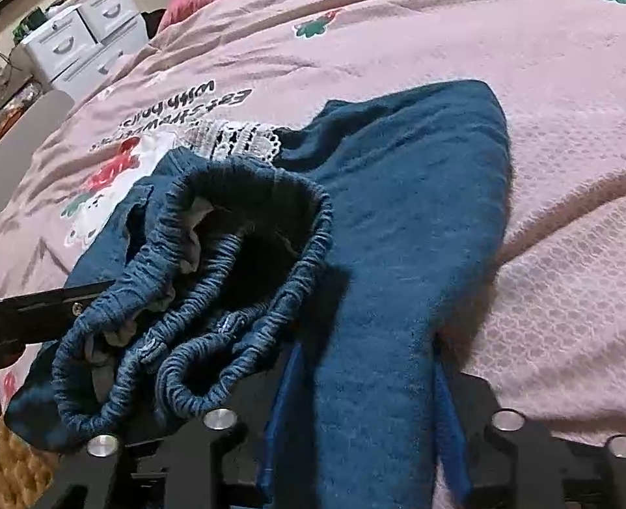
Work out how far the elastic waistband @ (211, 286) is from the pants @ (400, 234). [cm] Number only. 6.7
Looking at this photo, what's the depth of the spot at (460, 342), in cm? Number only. 11.2
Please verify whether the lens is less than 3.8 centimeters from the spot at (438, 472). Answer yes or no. No
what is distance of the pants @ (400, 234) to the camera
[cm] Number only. 13.2
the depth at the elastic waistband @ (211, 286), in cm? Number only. 13.6
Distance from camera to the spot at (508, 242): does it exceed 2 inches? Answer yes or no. Yes
